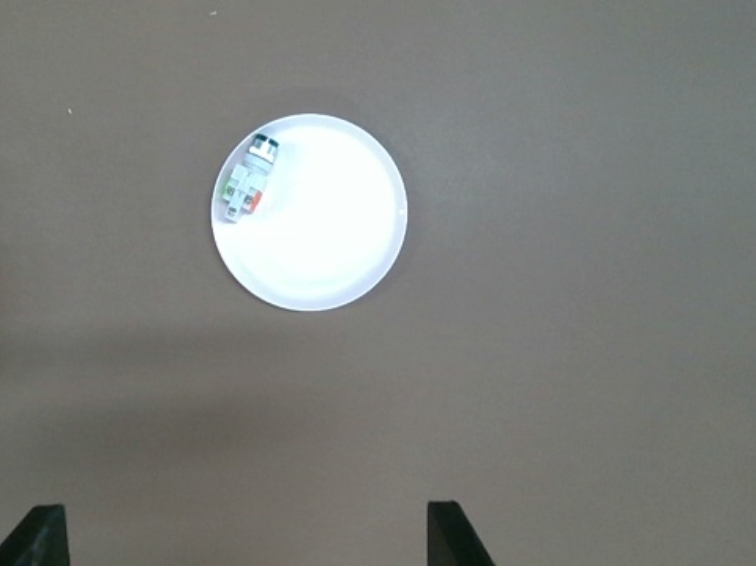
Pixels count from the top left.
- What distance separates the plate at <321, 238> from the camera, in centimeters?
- 59.2 centimeters, roughly.
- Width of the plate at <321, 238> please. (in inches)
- Close to 7.2 inches.
